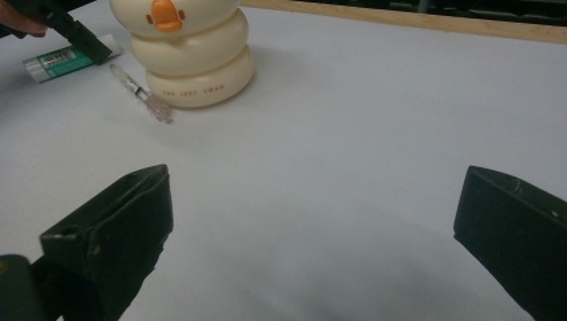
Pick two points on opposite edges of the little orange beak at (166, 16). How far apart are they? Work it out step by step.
Actual span ≈ 1.8 cm
Opposite edges: (153, 16), (179, 16)
Span in the image = 179 - 153 = 26 px
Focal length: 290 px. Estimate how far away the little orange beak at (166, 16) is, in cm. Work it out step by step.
Depth = focal length * actual span / span in the image = 290 * 1.8 / 26 = 20.1 cm
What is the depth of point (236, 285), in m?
0.155
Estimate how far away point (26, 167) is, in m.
0.237
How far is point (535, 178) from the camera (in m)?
0.181
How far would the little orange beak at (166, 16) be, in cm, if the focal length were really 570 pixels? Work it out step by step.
Depth = focal length * actual span / span in the image = 570 * 1.8 / 26 = 39.5 cm
